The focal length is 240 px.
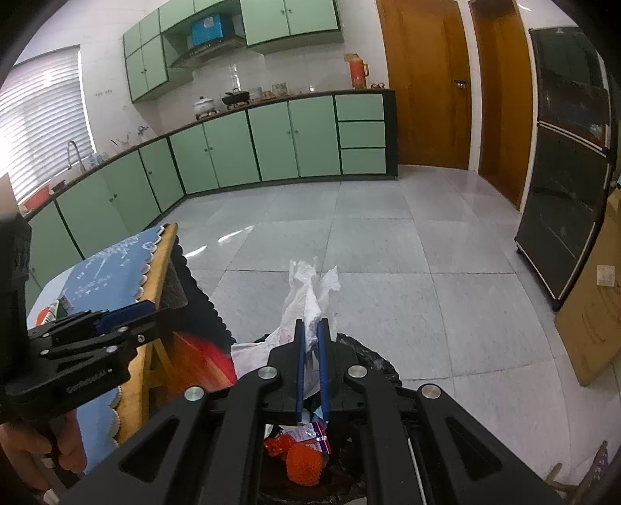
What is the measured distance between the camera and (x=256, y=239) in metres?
1.354

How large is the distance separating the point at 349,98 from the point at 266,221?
1.129 meters

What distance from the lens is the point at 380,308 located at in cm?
84.5

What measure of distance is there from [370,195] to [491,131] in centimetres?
161.1

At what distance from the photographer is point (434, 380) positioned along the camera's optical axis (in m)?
0.584

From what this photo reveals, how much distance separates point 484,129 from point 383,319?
2.256 metres

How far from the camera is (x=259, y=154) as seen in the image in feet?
6.134

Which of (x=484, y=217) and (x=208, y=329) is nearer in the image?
(x=208, y=329)

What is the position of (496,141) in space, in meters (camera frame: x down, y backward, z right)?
(-1.240, -1.609, 1.877)

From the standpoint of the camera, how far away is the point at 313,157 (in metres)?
1.822

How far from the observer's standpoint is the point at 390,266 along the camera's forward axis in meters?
1.018

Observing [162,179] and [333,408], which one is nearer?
[333,408]

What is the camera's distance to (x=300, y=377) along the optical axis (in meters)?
0.083

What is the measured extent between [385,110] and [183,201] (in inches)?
84.69

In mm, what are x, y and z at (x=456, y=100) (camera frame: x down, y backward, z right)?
(-1631, -1613, 1447)

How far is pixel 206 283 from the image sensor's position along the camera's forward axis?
109.8 cm

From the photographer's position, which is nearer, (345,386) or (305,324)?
(345,386)

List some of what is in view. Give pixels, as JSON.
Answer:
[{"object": "white crumpled paper", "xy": [311, 295]}]
